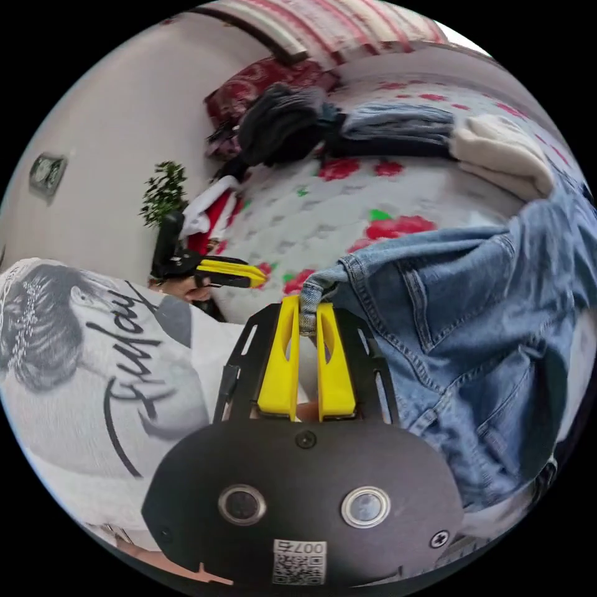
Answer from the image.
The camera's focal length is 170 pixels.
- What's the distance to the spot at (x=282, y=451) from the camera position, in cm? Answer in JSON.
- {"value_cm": 4.1}
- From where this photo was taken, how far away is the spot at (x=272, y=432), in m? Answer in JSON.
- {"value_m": 0.046}
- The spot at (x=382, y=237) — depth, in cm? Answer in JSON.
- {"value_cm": 28.9}
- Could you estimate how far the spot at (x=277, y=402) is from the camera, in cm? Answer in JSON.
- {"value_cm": 6.1}
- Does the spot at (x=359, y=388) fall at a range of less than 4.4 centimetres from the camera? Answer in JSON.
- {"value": false}
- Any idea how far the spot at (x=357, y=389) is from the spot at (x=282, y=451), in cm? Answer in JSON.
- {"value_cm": 3.8}
